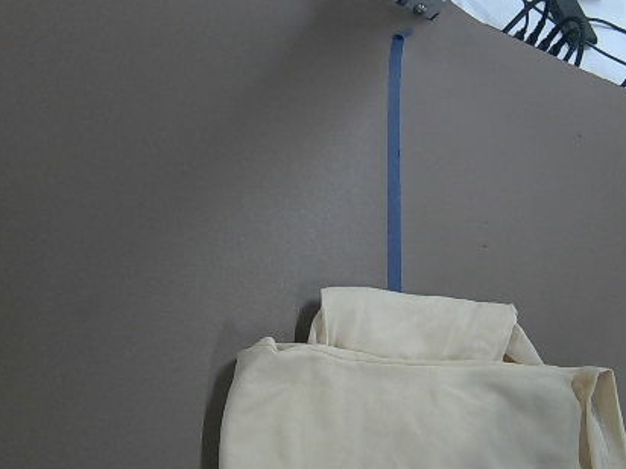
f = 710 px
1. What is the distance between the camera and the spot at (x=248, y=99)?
44.7 centimeters
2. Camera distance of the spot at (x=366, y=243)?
44.1 centimeters
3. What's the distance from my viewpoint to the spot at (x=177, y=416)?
34.7 centimeters
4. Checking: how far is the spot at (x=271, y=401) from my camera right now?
36.7 centimeters
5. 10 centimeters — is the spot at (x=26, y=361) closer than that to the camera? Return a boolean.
false
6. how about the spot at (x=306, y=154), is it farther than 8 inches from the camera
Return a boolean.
true
